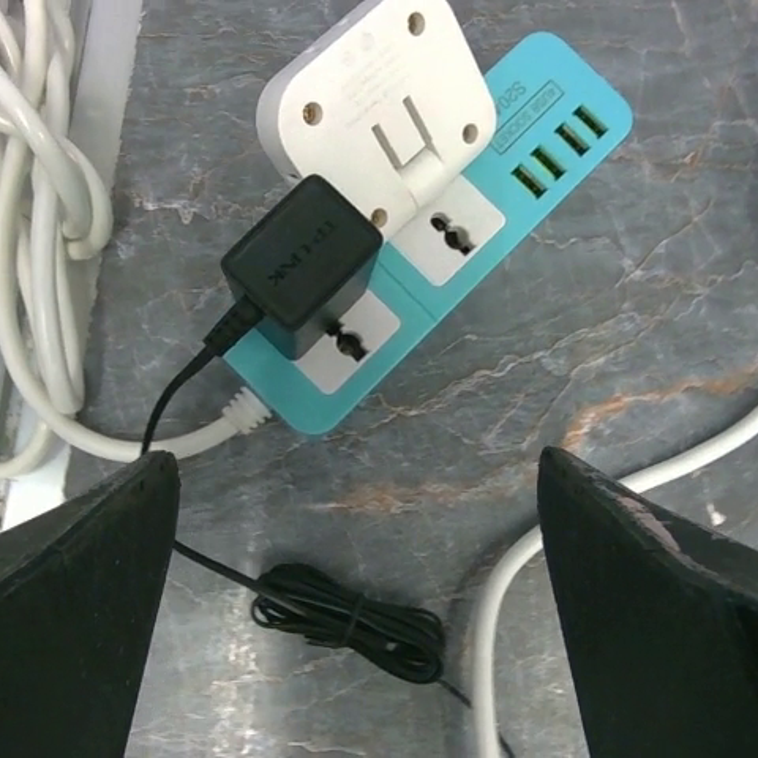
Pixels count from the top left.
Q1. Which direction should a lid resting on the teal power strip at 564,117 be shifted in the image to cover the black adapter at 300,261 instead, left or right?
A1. Left.

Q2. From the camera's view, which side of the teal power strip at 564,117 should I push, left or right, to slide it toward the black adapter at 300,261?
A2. Right.

